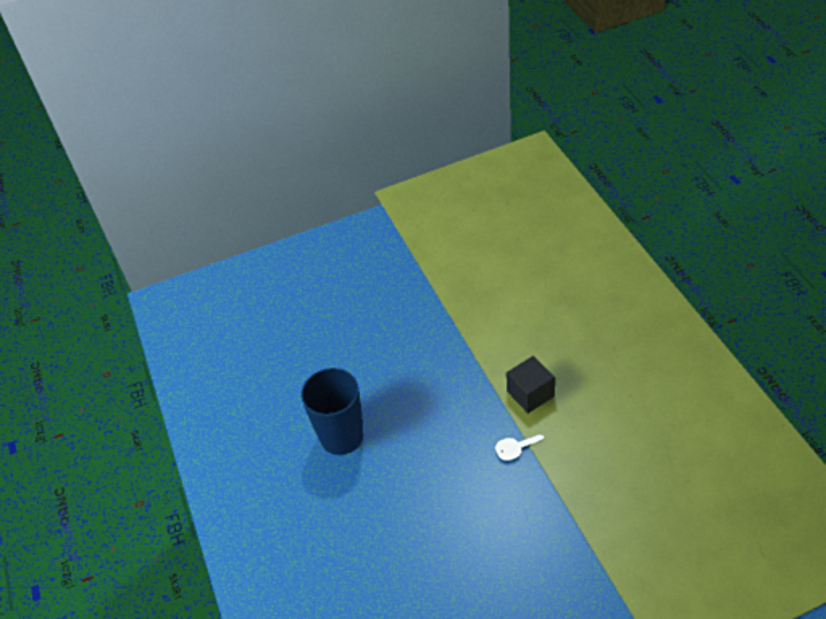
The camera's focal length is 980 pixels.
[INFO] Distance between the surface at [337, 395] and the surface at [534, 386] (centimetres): 20.6
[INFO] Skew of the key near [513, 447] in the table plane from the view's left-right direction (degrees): 19
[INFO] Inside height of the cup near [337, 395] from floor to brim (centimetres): 7.6
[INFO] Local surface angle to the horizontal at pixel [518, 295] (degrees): 0
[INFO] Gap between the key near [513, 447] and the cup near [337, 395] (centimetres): 14.1
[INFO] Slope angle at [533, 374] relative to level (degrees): 0
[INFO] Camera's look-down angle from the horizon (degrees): 50
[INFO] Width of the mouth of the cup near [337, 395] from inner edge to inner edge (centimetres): 5.5
